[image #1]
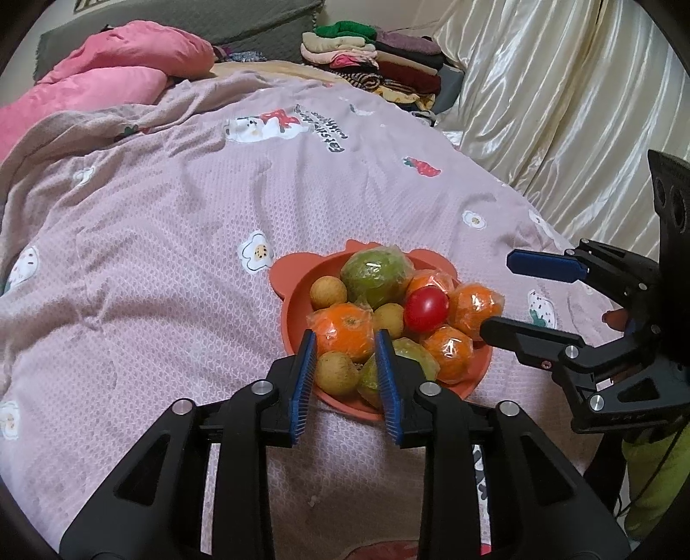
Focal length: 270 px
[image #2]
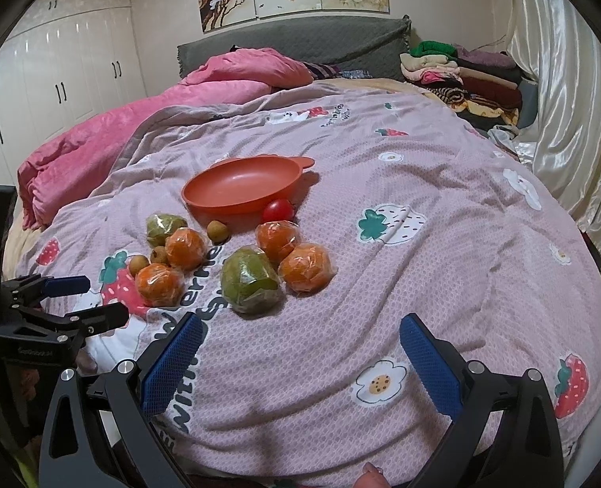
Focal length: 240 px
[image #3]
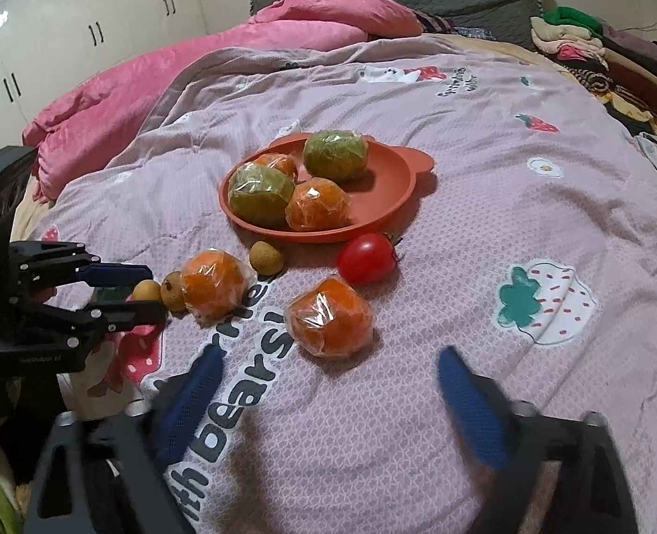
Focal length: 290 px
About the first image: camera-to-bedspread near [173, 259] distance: 148 mm.
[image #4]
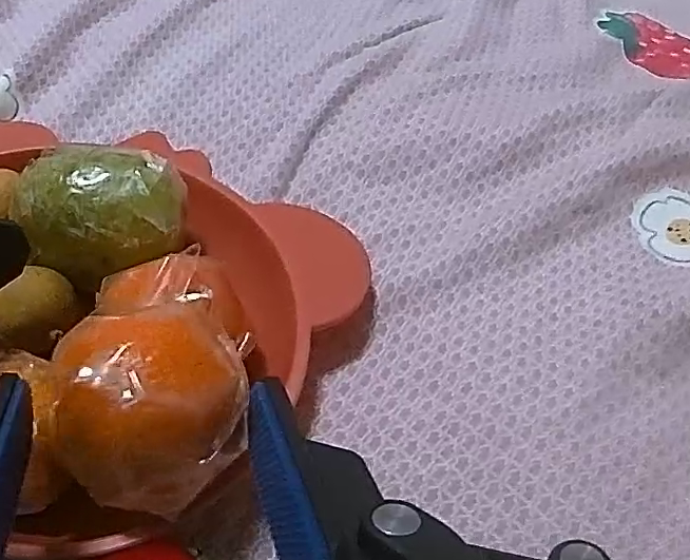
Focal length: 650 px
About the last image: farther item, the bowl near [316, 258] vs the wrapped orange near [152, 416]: The bowl.
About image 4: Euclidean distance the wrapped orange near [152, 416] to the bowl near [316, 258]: 79 mm.
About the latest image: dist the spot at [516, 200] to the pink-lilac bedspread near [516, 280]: 30 mm.
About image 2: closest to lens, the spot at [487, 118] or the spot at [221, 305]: The spot at [221, 305].
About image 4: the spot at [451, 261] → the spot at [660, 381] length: 71 mm.
